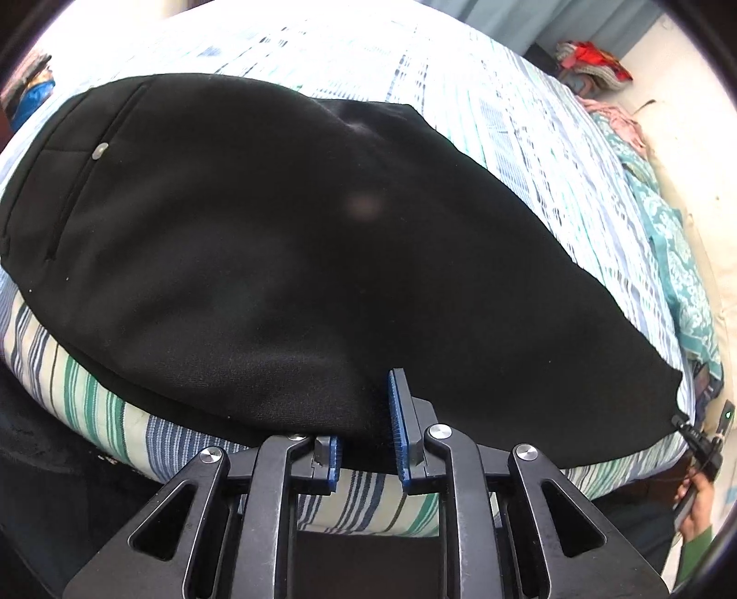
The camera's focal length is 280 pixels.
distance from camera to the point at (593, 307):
19.6 centimetres
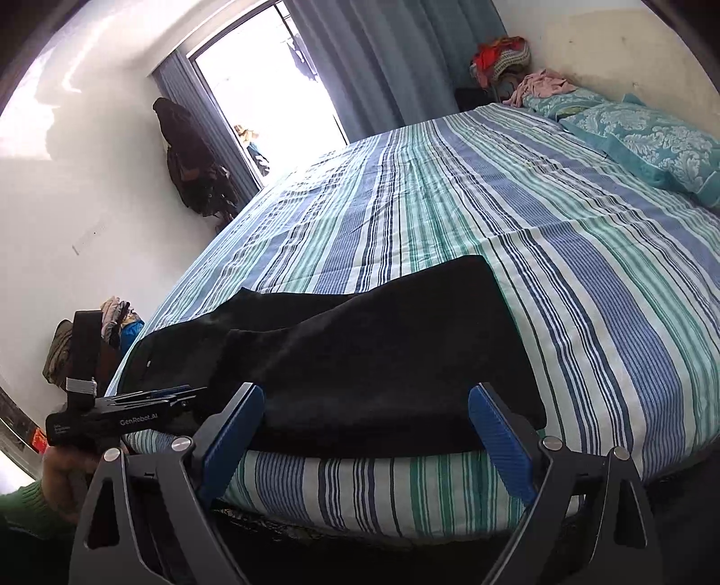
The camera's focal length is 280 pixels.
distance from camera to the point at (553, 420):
14.9 centimetres
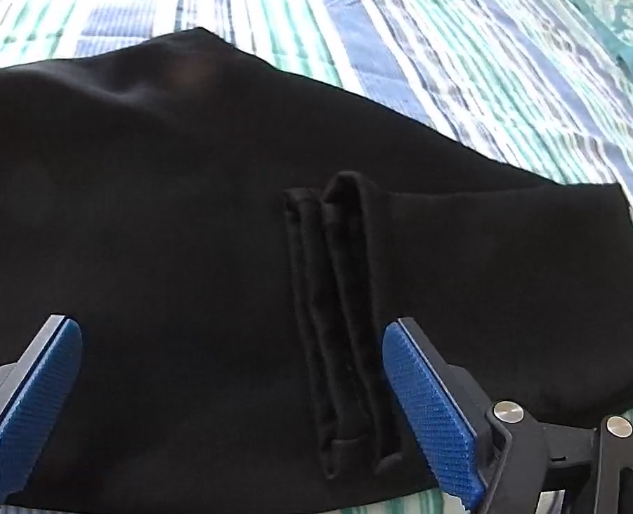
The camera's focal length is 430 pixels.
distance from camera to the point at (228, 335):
16.5 centimetres
